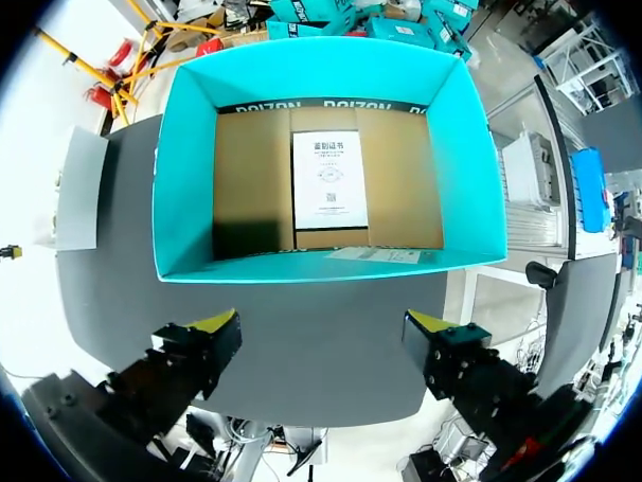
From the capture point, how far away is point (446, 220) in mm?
326

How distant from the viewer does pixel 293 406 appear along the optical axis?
0.361 metres

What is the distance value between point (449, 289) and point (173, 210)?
1.314 meters

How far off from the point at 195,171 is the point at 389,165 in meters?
0.304

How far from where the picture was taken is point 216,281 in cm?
19.5

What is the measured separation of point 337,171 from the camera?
34.2 cm

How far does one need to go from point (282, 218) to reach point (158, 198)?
19.1 cm

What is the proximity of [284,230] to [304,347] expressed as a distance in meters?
0.204

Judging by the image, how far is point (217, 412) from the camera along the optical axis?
36.2cm

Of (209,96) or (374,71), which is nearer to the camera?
(374,71)

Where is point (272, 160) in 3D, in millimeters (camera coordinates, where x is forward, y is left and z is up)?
(341, 79, 131)

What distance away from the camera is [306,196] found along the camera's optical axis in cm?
34.4

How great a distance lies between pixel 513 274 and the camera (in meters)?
0.743

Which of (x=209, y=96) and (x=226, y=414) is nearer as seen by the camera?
(x=209, y=96)

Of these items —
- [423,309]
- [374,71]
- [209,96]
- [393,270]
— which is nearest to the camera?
[393,270]

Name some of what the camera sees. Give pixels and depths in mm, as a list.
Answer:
- paper sheet [328,177]: 343 mm

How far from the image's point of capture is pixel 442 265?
20.4cm

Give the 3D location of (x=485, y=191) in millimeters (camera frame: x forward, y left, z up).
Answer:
(220, -208, 62)
